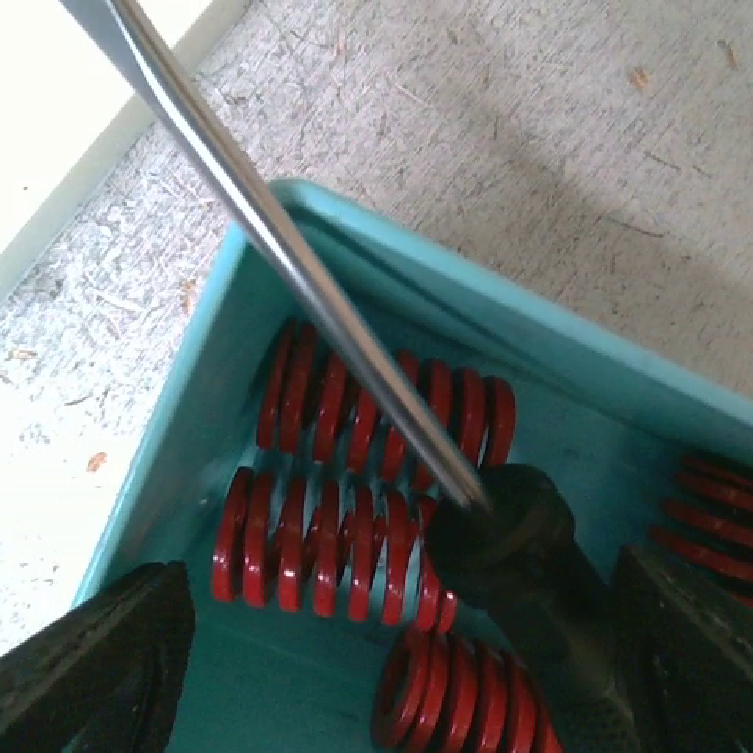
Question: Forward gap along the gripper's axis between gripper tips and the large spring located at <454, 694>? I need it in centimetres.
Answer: roughly 1.9 centimetres

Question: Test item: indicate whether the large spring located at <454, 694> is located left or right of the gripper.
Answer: right

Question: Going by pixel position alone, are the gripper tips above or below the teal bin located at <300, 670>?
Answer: above

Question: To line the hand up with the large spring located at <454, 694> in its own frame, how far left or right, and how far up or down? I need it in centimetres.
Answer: right by 1.4 centimetres, then down by 5.3 centimetres

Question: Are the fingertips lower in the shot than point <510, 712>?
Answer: no

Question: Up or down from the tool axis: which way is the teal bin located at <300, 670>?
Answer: down

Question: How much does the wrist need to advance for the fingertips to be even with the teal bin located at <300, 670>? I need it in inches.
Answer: roughly 1.3 inches

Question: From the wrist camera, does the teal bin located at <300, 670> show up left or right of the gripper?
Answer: left

